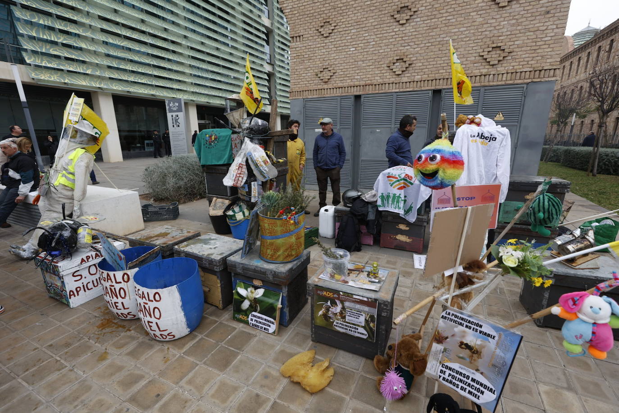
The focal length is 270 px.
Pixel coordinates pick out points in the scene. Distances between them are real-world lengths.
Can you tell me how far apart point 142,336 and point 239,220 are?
85.0 inches

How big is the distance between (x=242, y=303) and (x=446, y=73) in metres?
7.54

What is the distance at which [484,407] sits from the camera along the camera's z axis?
1705 mm

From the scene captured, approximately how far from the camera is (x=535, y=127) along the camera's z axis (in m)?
6.67

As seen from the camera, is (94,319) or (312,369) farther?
(94,319)

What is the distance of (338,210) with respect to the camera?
4.70 m

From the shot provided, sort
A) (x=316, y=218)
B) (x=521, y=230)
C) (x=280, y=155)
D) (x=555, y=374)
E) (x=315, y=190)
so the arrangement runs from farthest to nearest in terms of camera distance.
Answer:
(x=315, y=190), (x=316, y=218), (x=280, y=155), (x=521, y=230), (x=555, y=374)

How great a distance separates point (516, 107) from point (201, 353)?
8378mm

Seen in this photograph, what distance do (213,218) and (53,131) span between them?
52.2 ft

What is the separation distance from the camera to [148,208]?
6039 millimetres

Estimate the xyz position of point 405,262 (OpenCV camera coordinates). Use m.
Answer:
(1.46, 0.84, 4.12)

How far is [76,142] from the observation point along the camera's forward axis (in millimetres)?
3617

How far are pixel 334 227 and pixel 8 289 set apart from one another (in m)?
4.53

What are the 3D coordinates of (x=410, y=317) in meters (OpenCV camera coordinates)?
(1.08, 1.18, 2.91)

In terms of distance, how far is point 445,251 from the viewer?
69.0 inches

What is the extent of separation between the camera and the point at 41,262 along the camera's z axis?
298 centimetres

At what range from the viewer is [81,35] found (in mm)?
13453

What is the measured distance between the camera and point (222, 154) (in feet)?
15.8

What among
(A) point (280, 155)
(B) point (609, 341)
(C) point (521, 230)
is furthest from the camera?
(A) point (280, 155)

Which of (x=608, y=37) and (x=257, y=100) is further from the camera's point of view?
(x=608, y=37)

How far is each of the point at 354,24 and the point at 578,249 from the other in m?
7.72

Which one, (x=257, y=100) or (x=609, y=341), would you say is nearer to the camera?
(x=609, y=341)

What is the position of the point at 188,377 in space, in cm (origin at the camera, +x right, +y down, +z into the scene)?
(-96, 135, 216)
